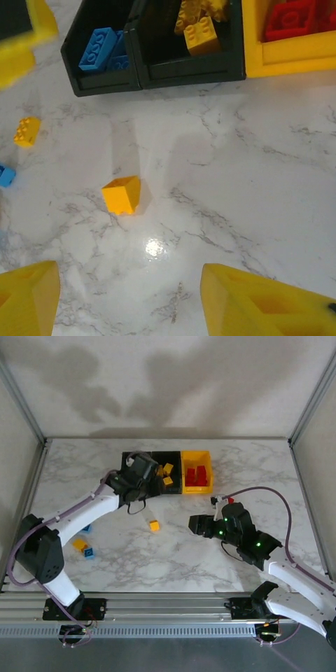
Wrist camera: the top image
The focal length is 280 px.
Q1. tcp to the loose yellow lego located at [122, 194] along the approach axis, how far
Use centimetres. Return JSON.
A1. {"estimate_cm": 18.3}

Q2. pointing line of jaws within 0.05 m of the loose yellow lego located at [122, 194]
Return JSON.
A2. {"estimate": false}

